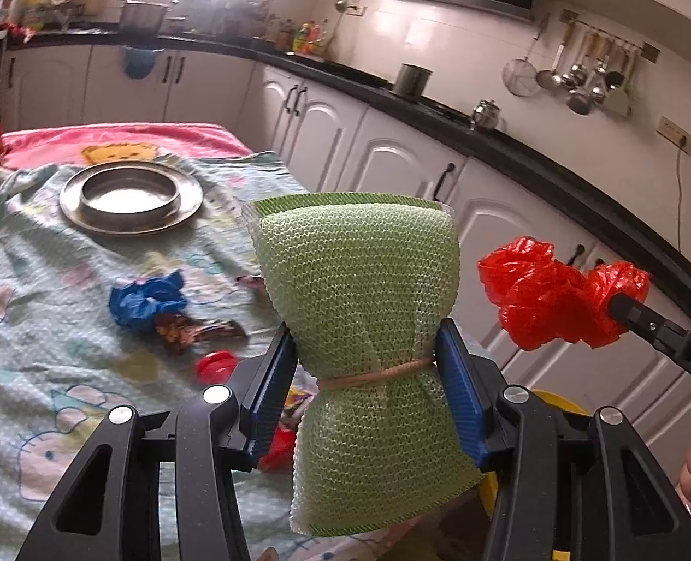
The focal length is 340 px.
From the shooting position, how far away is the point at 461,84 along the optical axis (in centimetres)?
124.7

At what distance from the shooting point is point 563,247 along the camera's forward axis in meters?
0.657

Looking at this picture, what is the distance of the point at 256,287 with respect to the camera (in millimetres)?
311

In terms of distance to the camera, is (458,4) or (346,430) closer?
(346,430)

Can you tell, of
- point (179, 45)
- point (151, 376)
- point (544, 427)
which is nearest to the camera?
point (544, 427)

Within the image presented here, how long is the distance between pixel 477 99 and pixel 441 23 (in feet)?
1.516

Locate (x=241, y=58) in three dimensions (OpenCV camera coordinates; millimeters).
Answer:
(-526, -1063, 1315)

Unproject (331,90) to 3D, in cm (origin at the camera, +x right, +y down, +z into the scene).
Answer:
(-5.6, -68.3, 107.9)

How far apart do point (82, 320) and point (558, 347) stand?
0.904 meters

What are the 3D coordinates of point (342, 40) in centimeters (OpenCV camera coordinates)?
(-3.4, -144.5, 166.2)

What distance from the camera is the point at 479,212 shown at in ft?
2.627

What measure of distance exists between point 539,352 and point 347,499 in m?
0.828

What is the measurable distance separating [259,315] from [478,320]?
2.340 ft

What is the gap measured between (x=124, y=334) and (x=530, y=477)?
277mm

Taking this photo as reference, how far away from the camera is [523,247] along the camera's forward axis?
19.2cm

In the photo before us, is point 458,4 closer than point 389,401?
No

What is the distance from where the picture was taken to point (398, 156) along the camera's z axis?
0.941 metres

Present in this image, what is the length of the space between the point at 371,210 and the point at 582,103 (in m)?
1.341

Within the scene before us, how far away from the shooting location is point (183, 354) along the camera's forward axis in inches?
9.34

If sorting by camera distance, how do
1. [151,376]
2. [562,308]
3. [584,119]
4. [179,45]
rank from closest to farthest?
[562,308], [151,376], [584,119], [179,45]

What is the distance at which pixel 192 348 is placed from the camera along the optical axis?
0.245 m

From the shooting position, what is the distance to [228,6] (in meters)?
1.397

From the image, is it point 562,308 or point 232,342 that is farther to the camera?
point 232,342
